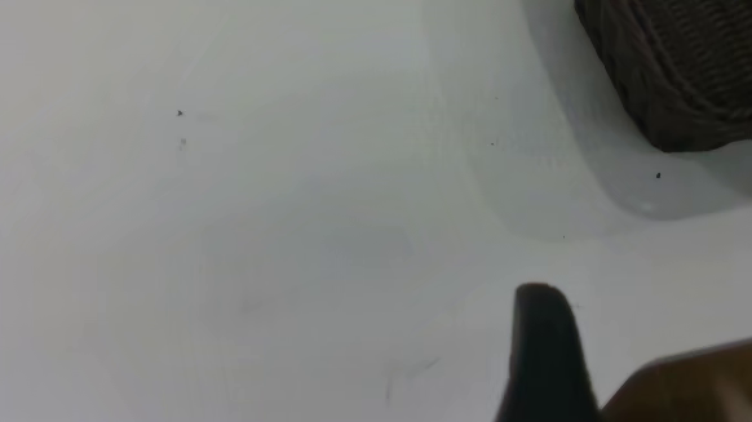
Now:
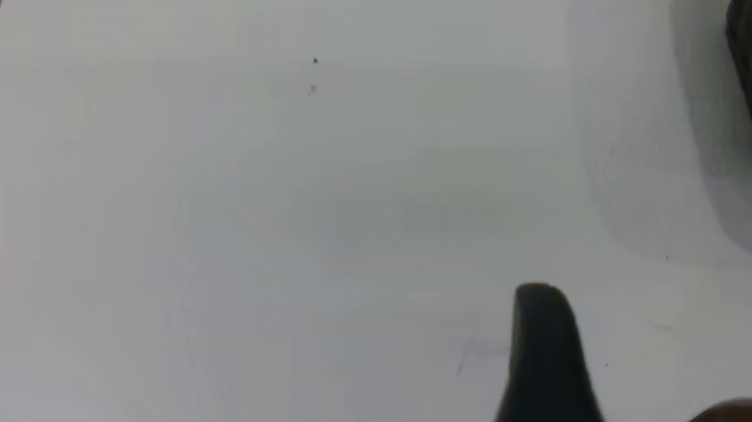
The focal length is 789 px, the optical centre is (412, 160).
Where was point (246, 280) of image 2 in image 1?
[149, 356]
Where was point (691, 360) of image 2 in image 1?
[605, 332]
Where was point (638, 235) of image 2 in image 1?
[533, 221]
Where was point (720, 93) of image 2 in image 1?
[581, 68]
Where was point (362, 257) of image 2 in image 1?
[267, 304]
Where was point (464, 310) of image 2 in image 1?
[380, 334]
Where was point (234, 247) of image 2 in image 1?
[130, 324]
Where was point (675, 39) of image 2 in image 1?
[529, 24]
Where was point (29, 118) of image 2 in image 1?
out of view
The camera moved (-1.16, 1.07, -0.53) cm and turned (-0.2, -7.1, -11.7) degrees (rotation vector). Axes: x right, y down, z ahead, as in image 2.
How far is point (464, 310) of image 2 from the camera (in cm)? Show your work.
In image 1: (380, 334)
Lens distortion: small
Corrected for the turn = (380, 334) rotated by (0.2, 7.1, 11.7) degrees = (443, 331)
Parallax in x = 443 - 464 = -21 px
Pixels from centre = 443 - 412 = 31 px
Depth = (focal length · move right - pixels from centre · move ahead) / parallax = (789 · (-1.16) - 31 · (-0.53)) / (-21) = (-915.24 - (-16.43)) / (-21) = -898.81 / (-21) = 42.8 cm
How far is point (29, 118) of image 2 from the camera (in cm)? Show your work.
In image 1: out of view, so can't triangulate
Depth by eye ≈ 50.0 cm
